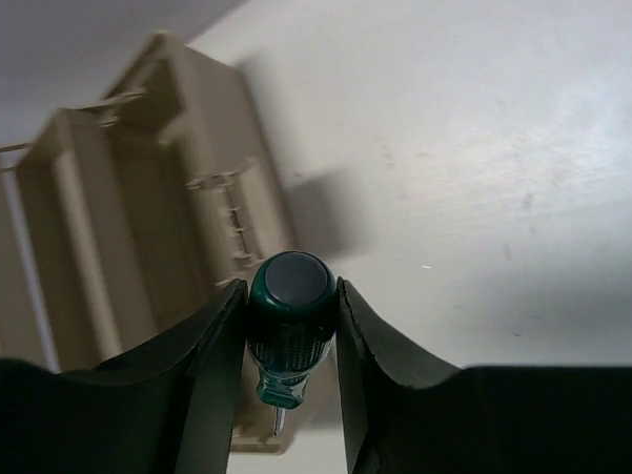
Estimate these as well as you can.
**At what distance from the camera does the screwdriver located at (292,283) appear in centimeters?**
About 12.9 cm.

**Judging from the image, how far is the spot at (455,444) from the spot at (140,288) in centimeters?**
About 45.0 cm.

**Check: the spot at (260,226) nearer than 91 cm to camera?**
Yes.

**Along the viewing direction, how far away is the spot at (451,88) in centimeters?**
About 35.3 cm.

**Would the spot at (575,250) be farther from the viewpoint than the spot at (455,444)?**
Yes.

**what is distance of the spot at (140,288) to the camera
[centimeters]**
About 43.9 cm.

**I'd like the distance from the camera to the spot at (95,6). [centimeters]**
About 44.0 cm.

